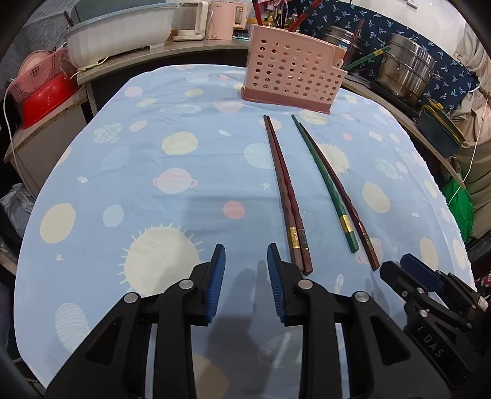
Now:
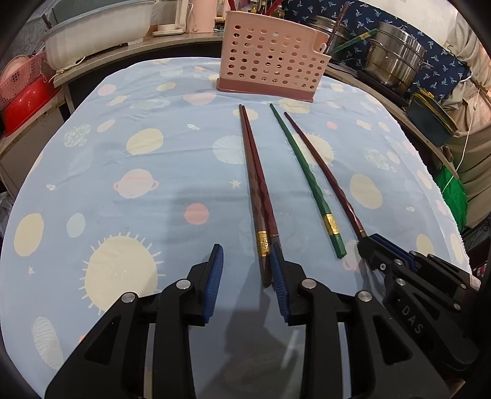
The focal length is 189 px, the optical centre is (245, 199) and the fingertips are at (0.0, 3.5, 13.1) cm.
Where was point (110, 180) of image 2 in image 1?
[149, 176]
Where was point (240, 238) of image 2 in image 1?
[272, 232]
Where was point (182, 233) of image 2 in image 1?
[221, 225]
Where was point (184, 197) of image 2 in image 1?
[221, 195]
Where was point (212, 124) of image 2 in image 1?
[241, 131]
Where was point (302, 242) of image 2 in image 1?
[322, 238]
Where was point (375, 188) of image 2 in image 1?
[384, 195]
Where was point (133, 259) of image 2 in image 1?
[176, 248]
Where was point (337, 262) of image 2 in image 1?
[351, 256]
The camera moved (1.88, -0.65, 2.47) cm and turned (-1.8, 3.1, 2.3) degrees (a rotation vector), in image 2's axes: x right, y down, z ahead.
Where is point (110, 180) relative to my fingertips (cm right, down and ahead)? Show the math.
Match in image 1: (149, 176)
Lens distortion: too large to triangulate
Estimated depth ≈ 14.9 cm
Right of the camera ≈ -13.1 cm
Down from the camera ≈ -1.8 cm
Offset = (right, down, depth) - fingertips = (-13.1, -1.8, 14.9) - (0.0, 3.5, 13.1) = (-13.1, -5.3, 1.8) cm
Between the fingers? no
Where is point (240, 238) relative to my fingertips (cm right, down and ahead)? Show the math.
Match in image 1: (272, 232)
Lens distortion: small
Corrected for the turn = (272, 232) rotated by (1.8, -3.1, -2.3) degrees = (263, 225)
Shift in x = 263 - 240 = 23 px
Pixels from centre = 263 - 245 = 18 px
Depth = (focal length * move right - pixels from centre * move ahead) / shift = (189 * 1.88 - 18 * 2.47) / 23 = (355.32 - 44.46) / 23 = 310.86 / 23 = 13.5 cm
Right of the camera = (x - centre x) * depth / focal length = (240 - 245) * 13.5 / 189 = -0.4 cm
Down from the camera = (y - centre y) * depth / focal length = (238 - 199) * 13.5 / 189 = 2.8 cm
Offset = (right, down, depth) - fingertips = (-0.4, 2.8, 13.5) - (0.0, 3.5, 13.1) = (-0.4, -0.7, 0.4) cm
Between the fingers? maybe
